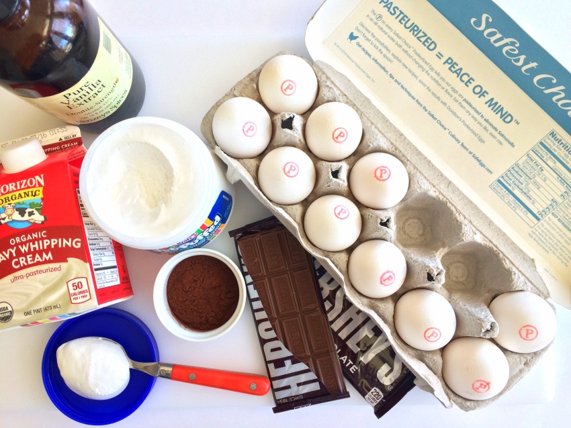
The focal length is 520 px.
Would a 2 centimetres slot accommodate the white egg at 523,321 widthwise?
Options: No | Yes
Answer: No
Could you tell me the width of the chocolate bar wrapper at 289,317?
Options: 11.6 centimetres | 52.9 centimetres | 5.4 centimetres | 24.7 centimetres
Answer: 5.4 centimetres
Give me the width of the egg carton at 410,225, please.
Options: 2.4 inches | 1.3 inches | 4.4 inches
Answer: 4.4 inches
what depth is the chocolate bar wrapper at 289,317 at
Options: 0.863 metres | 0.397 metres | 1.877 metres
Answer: 0.397 metres
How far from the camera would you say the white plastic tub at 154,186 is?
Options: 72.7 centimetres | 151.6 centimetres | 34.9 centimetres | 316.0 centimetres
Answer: 34.9 centimetres
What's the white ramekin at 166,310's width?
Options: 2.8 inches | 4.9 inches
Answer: 2.8 inches
